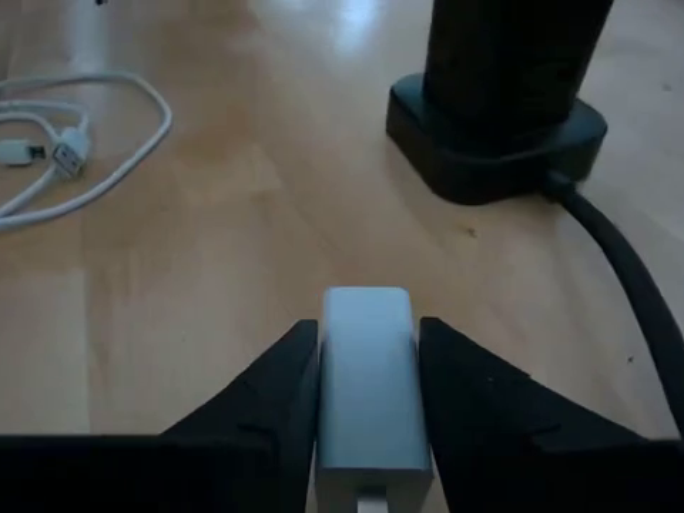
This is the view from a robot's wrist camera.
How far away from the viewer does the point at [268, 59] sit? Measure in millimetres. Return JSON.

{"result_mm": 299}

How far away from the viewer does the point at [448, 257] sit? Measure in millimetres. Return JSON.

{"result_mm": 173}

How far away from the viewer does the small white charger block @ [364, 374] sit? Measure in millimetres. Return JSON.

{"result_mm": 92}

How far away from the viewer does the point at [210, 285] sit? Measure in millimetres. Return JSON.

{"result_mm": 165}

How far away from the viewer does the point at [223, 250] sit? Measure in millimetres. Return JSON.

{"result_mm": 177}

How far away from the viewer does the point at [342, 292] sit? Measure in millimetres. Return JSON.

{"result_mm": 109}

